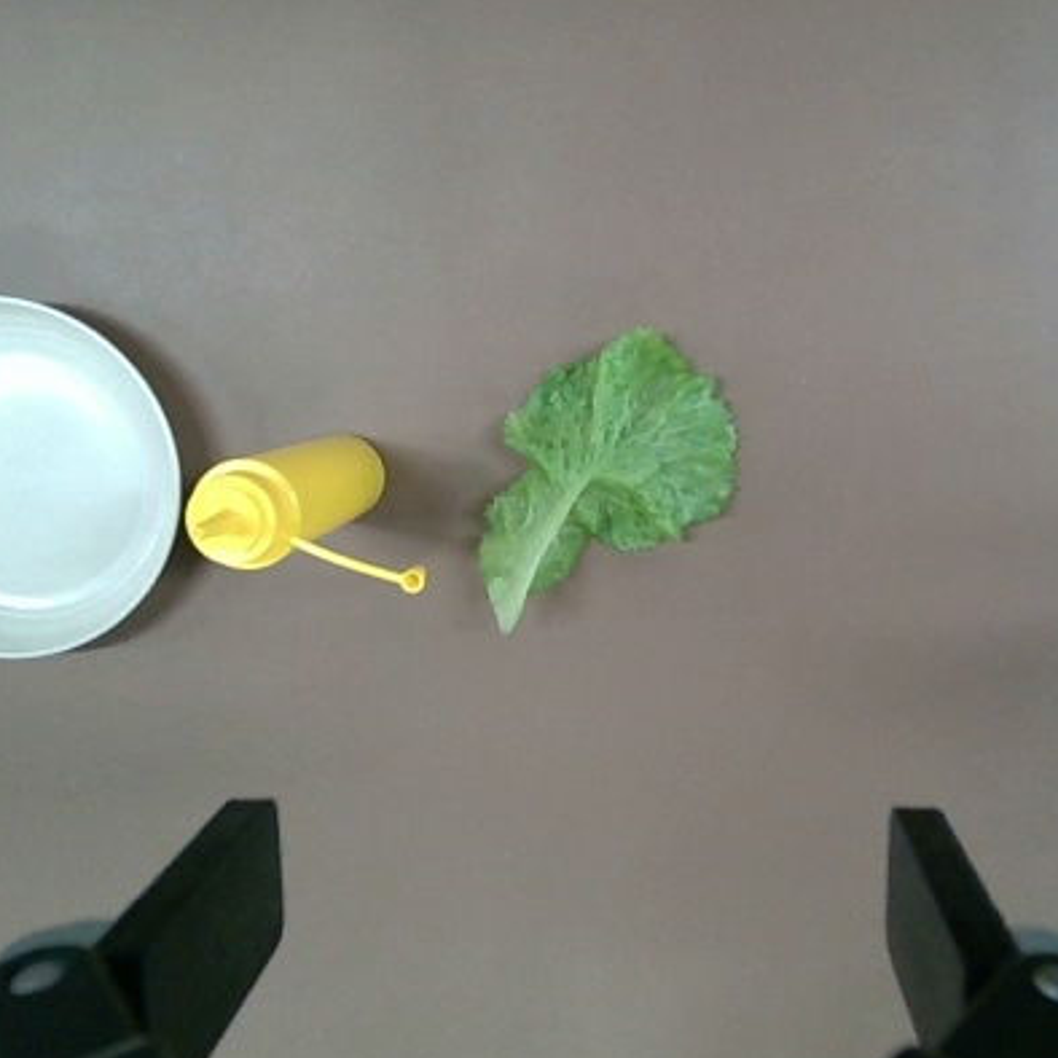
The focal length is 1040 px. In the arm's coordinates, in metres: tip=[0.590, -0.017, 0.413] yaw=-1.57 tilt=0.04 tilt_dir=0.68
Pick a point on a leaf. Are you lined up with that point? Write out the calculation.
Leaf: at (629, 436)
Going straight down, the gripper lands at: (653, 501)
Offset right in the picture: about -0.012 m
Offset up in the picture: about 0.035 m
Picture right, in the arm's axes = (cos(yaw), sin(yaw)) = (cos(-1.57), sin(-1.57)) = (0.001, -1.000)
Picture up, in the arm's axes = (-sin(yaw), cos(yaw)) = (1.000, 0.001)
Move = offset right * picture right + offset up * picture up = -0.012 * (0.001, -1.000) + 0.035 * (1.000, 0.001) = (0.035, 0.012) m
Target = tip + move = (0.590, -0.017) + (0.035, 0.012) = (0.625, -0.005) m
Distance to move = sqrt(0.035^2 + 0.012^2) = 0.037 m
Lined up (within 0.02 m)? 0.037 >= 0.02, so no
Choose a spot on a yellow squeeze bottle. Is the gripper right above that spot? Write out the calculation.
Yellow squeeze bottle: at (259, 508)
Going straight down, the gripper lands at: (653, 501)
Offset right in the picture: about -0.160 m
Offset up in the picture: about 0.016 m
Picture right, in the arm's axes = (cos(yaw), sin(yaw)) = (cos(-1.57), sin(-1.57)) = (0.001, -1.000)
Picture up, in the arm's axes = (-sin(yaw), cos(yaw)) = (1.000, 0.001)
Move = offset right * picture right + offset up * picture up = -0.160 * (0.001, -1.000) + 0.016 * (1.000, 0.001) = (0.016, 0.160) m
Target = tip + move = (0.590, -0.017) + (0.016, 0.160) = (0.606, 0.143) m
Distance to move = sqrt(0.016^2 + 0.160^2) = 0.161 m
Lined up (within 0.02 m)? 0.161 >= 0.02, so no
